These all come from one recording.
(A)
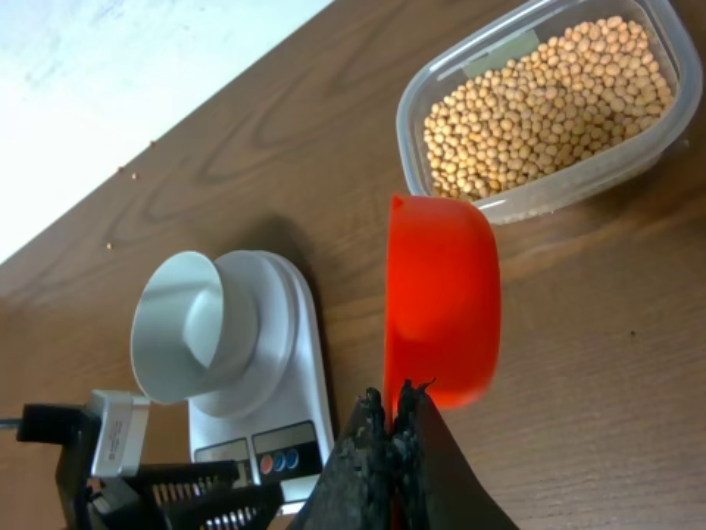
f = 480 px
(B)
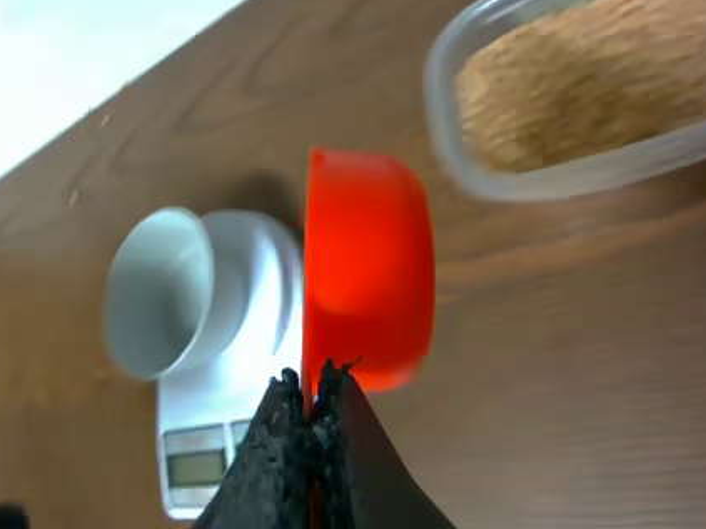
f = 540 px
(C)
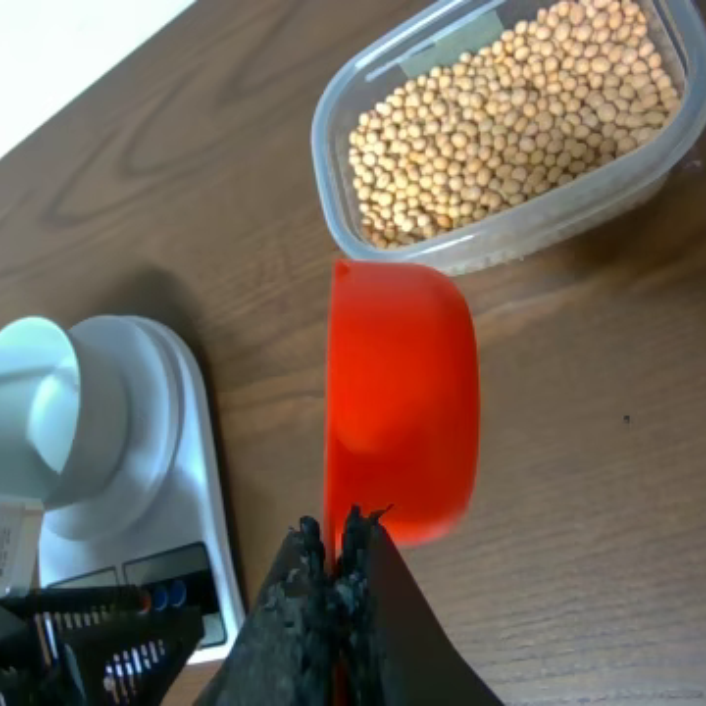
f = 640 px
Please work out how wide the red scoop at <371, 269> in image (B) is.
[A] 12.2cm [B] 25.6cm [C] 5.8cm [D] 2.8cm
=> D
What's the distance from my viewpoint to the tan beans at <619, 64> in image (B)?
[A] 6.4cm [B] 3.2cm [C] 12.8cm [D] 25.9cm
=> D
